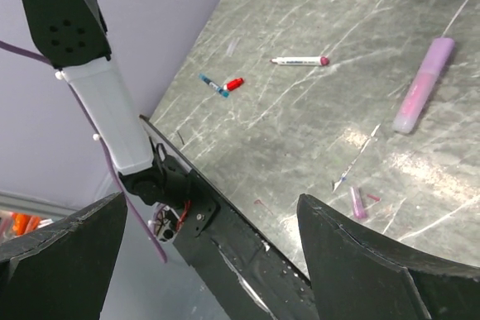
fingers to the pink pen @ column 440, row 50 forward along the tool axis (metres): 0.26
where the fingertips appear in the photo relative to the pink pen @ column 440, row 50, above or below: below
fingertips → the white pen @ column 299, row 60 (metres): 0.44
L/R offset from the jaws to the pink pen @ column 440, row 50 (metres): 0.26 to the right
